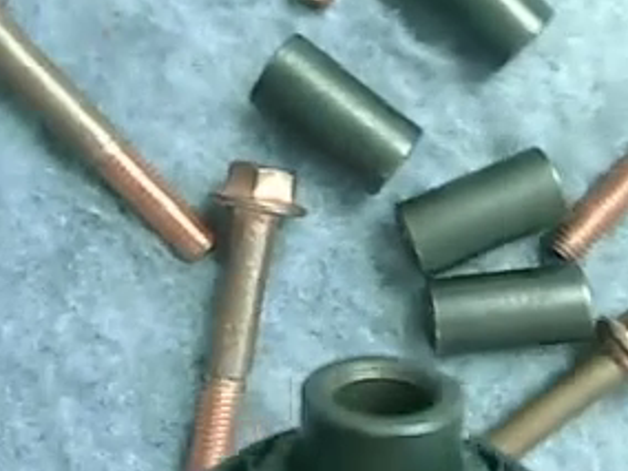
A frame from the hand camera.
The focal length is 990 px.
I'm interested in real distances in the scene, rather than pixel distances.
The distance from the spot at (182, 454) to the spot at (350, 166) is 7.3cm.
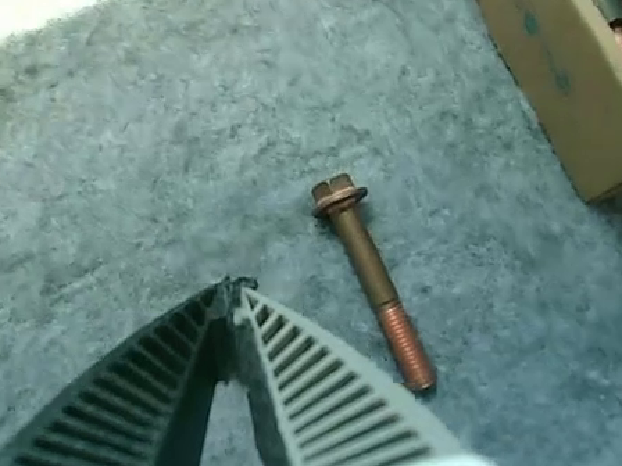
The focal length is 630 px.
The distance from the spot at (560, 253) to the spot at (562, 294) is 1.4cm.
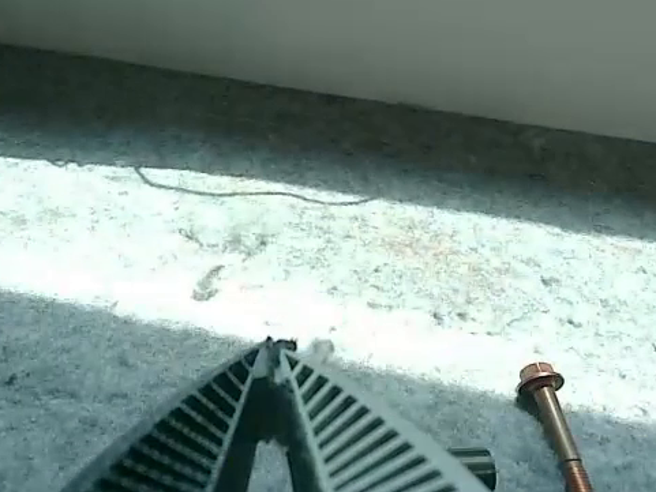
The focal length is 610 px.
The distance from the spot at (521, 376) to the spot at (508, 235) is 11.4cm.
